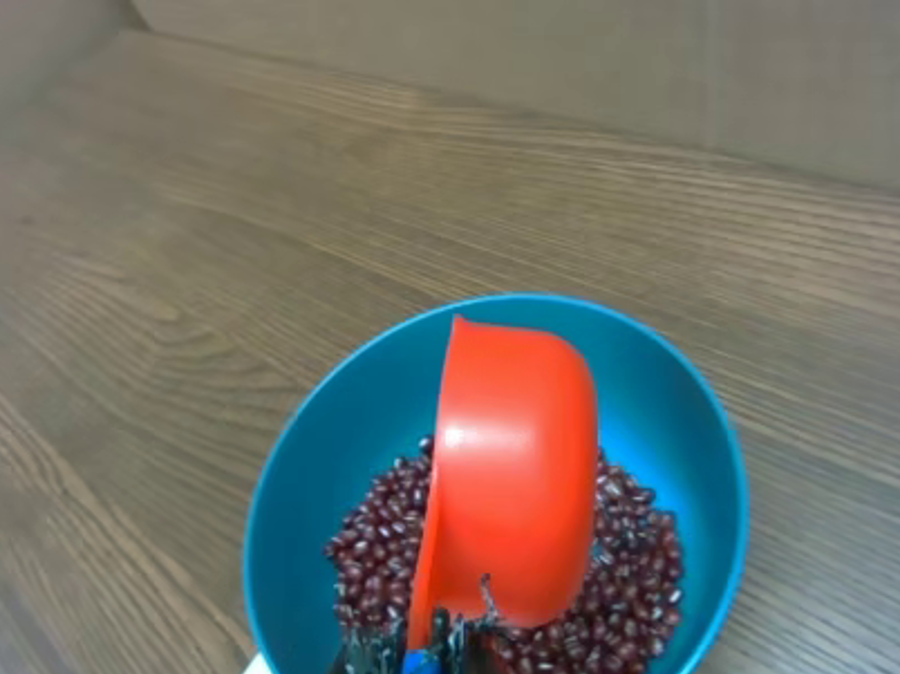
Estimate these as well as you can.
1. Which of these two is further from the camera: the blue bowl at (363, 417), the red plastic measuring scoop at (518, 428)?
the blue bowl
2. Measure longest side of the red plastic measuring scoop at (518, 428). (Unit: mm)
52 mm
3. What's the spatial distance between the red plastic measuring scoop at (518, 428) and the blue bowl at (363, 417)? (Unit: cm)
17.8 cm
